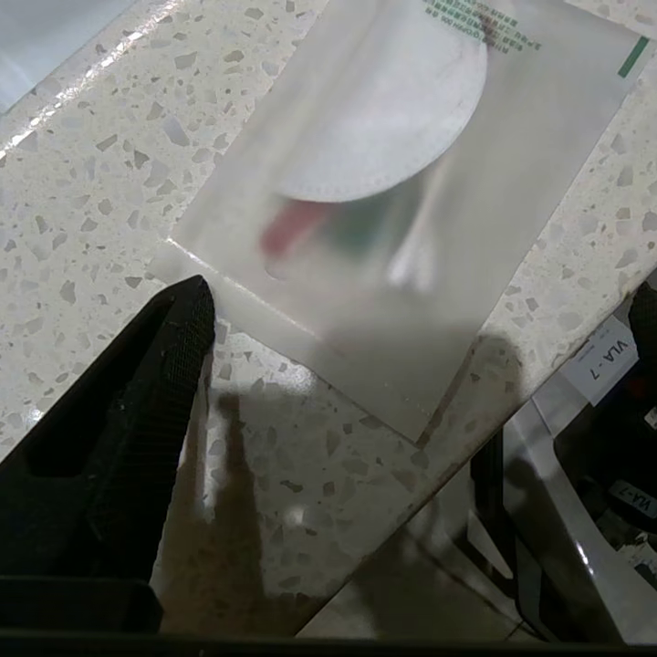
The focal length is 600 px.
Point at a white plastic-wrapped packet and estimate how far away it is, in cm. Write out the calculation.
Position in the image: (359, 226)
Edge pixels: (275, 81), (532, 241)
Size in pixels = sqrt((532 - 275)^2 + (241 - 81)^2) = 303 px
Actual size: about 6.9 cm
Distance from the camera = focal length * actual size / size in pixels = 600 * 6.9 / 303 = 13.7 cm
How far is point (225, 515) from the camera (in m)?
0.123
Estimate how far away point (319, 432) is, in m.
0.126
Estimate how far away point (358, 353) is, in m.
0.127
